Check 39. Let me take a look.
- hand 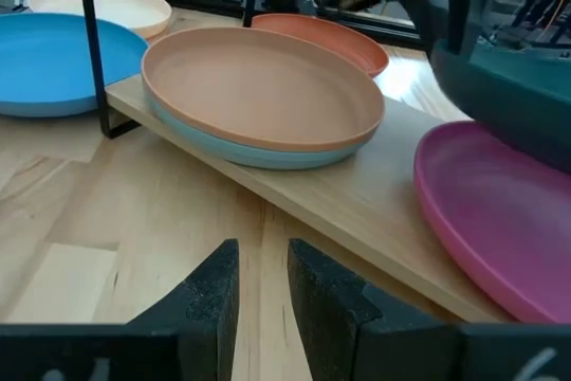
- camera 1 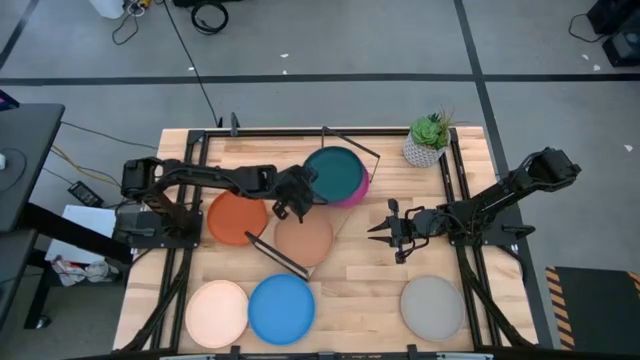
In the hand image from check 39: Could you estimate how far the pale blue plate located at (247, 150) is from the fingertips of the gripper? around 10.8 centimetres
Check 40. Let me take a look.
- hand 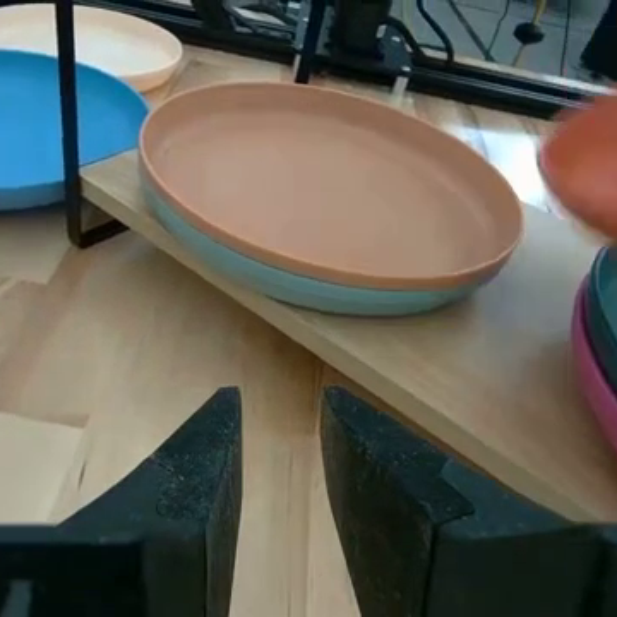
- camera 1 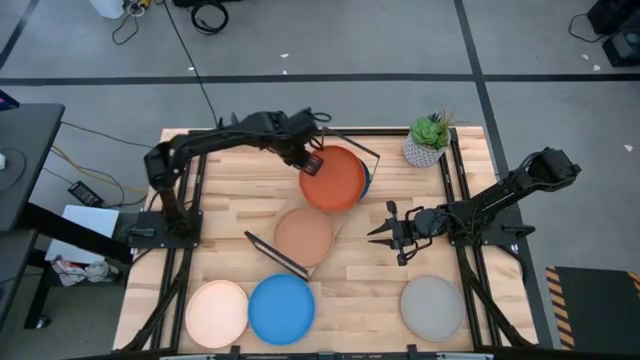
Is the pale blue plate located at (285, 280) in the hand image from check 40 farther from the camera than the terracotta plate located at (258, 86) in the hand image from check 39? no
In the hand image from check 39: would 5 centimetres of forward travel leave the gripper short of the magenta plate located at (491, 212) yes
